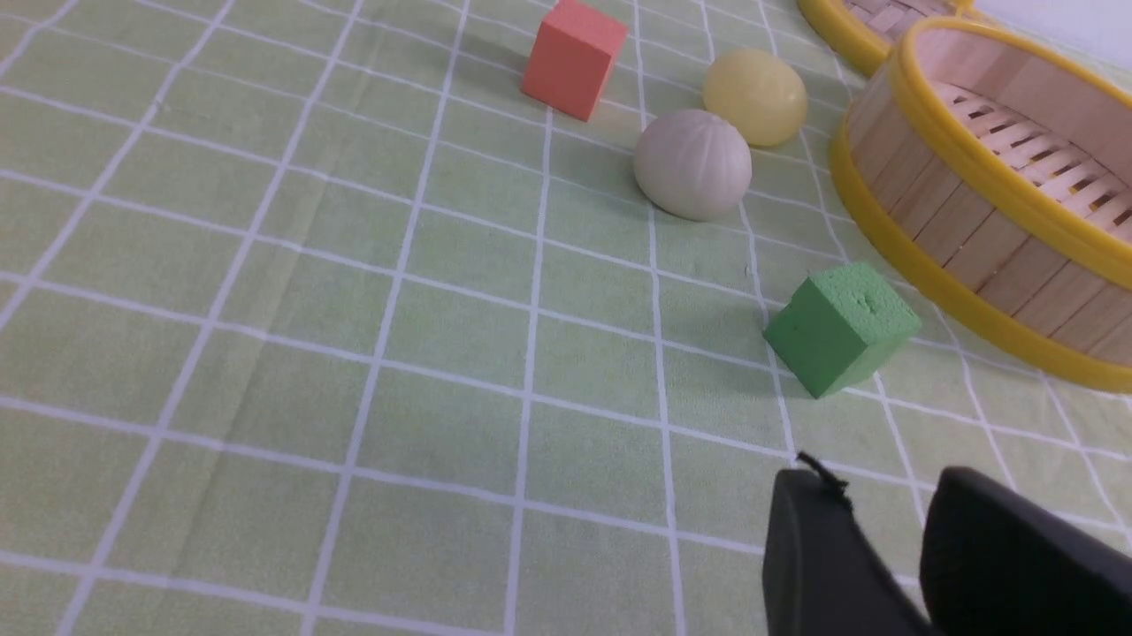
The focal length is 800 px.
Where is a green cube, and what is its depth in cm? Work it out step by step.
Location: (841, 329)
Opposite edges: (791, 370), (888, 283)
Apparent size = √((888 − 791)² + (370 − 283)²) = 130 px
Actual size ≈ 4.8 cm
Depth = focal length × actual size ÷ apparent size = 800 × 4.8 ÷ 130 = 29.5 cm
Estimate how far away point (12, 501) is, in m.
0.183
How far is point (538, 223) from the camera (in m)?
0.313
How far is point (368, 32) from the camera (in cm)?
36.4
